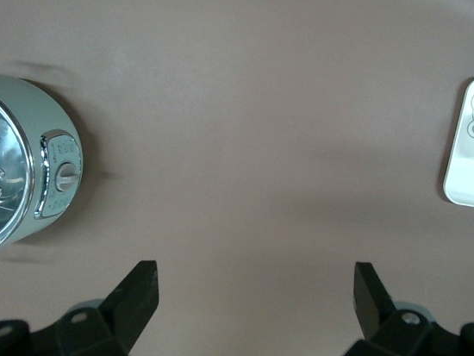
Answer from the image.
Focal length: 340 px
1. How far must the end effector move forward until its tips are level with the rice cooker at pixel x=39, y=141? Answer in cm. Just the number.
26.1
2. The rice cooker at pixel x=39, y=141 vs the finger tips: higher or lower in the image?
higher
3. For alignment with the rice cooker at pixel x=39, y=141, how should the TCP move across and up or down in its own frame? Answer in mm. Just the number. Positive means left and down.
[+291, -55]
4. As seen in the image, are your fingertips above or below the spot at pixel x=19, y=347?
above
